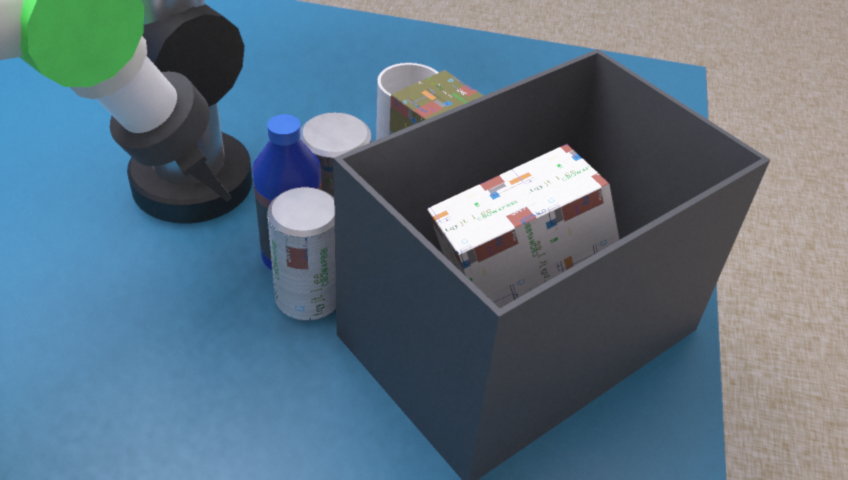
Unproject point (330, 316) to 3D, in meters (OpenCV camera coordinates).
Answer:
(-0.092, 0.076, 0.849)

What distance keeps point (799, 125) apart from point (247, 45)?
5.881 ft

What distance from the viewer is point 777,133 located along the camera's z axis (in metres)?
2.39

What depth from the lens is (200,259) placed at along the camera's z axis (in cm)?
89.4

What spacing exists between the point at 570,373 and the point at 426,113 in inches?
10.56

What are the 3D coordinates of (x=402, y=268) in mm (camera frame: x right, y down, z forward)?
(-16, 22, 659)

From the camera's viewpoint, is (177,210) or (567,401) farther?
(177,210)

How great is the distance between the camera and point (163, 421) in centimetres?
75.2

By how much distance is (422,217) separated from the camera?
0.80m

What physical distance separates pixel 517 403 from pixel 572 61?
326 millimetres

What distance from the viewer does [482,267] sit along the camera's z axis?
668 mm

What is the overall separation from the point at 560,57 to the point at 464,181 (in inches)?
19.10

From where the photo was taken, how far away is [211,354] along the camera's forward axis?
0.81 metres

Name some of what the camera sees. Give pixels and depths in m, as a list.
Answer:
- can [303, 253]: 0.774 m

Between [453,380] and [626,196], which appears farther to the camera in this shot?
[626,196]

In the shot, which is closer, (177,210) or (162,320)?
(162,320)

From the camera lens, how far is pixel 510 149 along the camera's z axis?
82.1cm

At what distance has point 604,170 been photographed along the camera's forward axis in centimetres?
87.3
